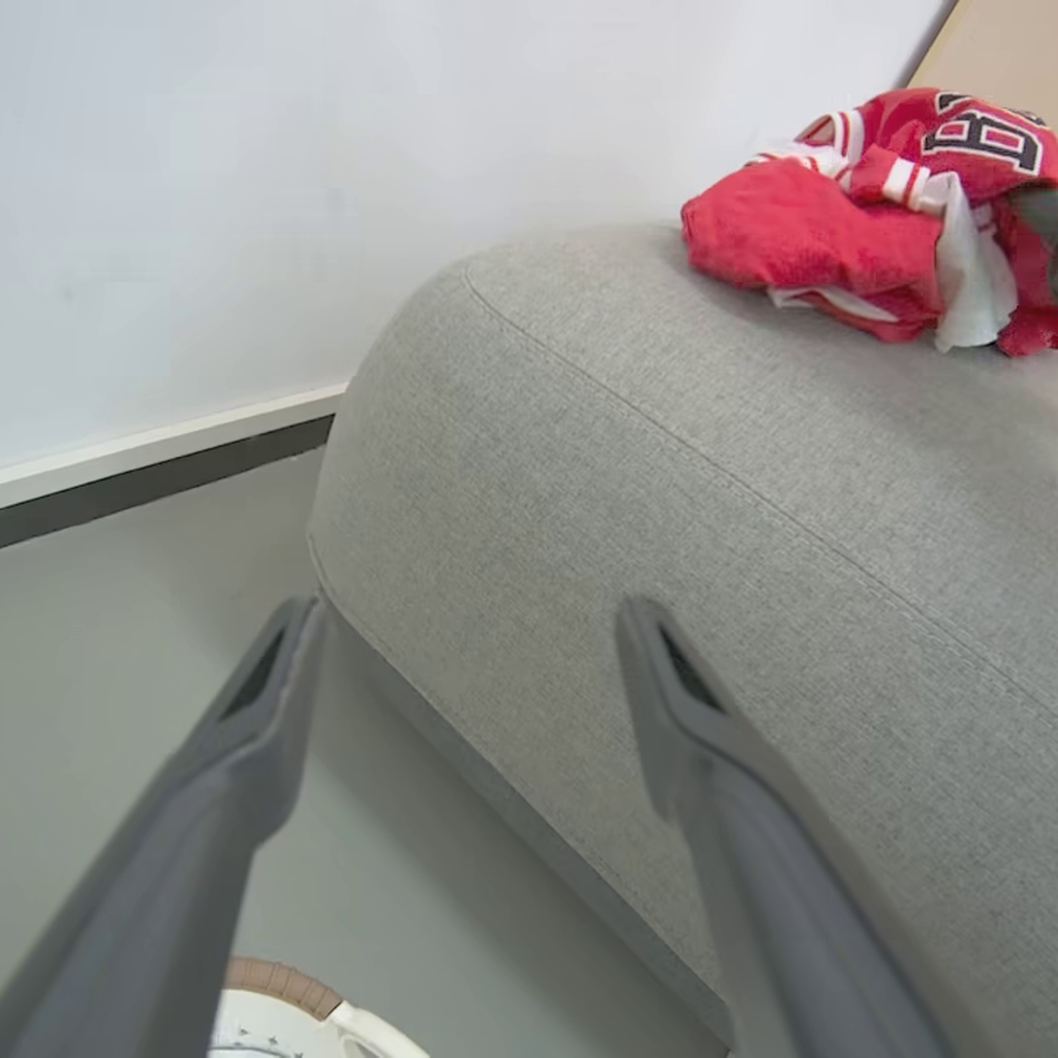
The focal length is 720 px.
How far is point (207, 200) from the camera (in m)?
0.50
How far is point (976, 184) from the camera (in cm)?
34.3
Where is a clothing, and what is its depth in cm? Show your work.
Pixel: (860, 222)
Opposite edges: (878, 335), (903, 89)
Apparent span = √((903 − 878)² + (335 − 89)²) = 247 px
Physical span ≈ 12.4 cm
Depth = focal length × physical span / apparent span = 720 × 12.4 / 247 = 36.1 cm
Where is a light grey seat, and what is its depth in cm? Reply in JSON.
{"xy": [964, 545], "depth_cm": 29.2}
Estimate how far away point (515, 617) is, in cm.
36.9
